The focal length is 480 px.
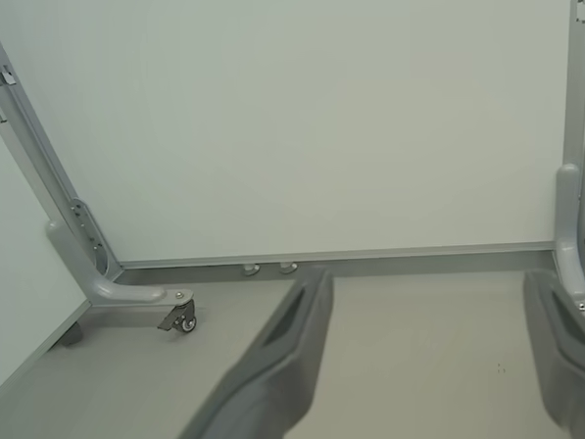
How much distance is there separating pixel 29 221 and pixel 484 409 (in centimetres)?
82.3

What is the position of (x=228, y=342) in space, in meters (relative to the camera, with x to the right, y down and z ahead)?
(-0.116, 0.234, 0.947)

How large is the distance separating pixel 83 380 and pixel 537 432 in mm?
807

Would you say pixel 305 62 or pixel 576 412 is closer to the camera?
pixel 576 412

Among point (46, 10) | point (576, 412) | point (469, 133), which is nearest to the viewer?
point (576, 412)

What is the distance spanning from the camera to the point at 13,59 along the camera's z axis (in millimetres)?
969

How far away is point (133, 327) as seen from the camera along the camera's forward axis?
107.4cm

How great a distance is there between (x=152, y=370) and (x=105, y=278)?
214 millimetres

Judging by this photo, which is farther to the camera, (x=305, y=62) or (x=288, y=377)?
(x=305, y=62)

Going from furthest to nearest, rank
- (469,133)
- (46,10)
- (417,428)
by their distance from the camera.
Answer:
(46,10) > (469,133) > (417,428)

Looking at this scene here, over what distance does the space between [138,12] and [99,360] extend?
2.093 ft

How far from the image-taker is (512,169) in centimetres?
78.3

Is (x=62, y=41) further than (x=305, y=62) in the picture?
Yes

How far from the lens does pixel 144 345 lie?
39.82 inches

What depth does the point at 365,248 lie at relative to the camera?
3.146 feet

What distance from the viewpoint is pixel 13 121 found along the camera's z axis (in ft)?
3.13

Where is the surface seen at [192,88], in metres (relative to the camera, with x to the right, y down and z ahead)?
(-0.165, -0.224, 0.896)

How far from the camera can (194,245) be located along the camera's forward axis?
107.9 centimetres

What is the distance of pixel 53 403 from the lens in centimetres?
94.6

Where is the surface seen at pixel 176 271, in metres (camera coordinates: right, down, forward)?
(-0.251, 0.120, 1.160)

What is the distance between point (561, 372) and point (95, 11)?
94.8 cm

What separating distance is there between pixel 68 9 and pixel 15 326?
0.53m

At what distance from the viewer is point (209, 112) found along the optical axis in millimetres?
908
